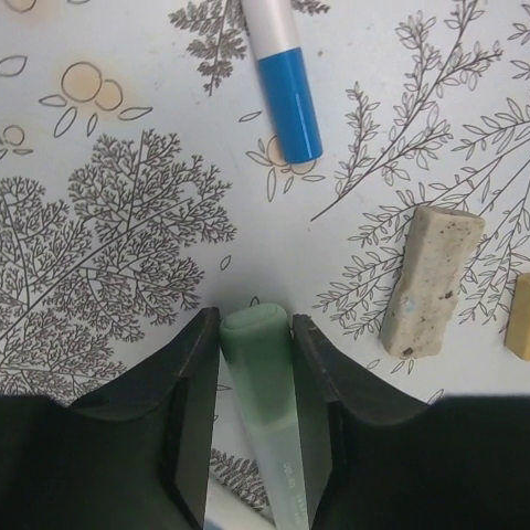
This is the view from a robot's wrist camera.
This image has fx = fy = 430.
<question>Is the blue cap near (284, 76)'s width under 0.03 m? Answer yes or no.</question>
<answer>Yes.</answer>
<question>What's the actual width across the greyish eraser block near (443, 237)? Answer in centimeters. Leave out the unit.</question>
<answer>2.0</answer>
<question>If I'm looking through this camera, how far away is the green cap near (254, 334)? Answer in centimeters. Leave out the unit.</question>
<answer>13.6</answer>
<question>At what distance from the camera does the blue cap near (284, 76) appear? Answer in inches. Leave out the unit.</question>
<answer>4.6</answer>
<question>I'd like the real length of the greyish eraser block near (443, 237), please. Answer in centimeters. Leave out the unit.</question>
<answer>5.5</answer>
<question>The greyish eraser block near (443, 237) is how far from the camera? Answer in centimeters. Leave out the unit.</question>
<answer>14.1</answer>
